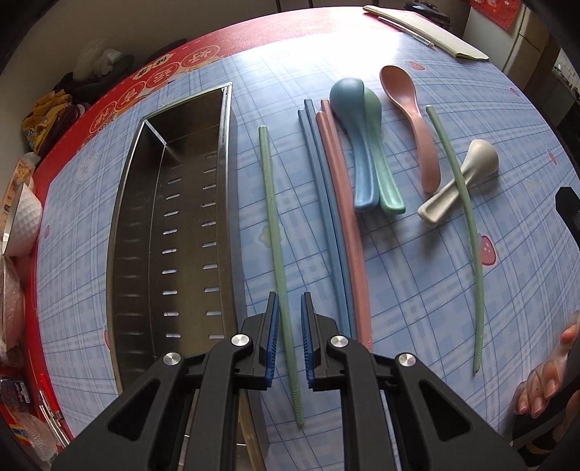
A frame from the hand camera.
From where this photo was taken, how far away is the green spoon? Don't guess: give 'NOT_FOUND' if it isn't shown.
Around 0.149 metres.
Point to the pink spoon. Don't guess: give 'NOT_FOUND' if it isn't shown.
(410, 101)
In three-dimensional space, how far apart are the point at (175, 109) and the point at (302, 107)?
Around 0.117 metres.
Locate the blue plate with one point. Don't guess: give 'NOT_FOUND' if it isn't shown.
NOT_FOUND
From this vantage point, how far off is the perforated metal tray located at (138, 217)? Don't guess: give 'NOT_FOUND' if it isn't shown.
Around 0.148 metres.
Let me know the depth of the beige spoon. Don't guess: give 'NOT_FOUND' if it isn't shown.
Around 0.130 metres.
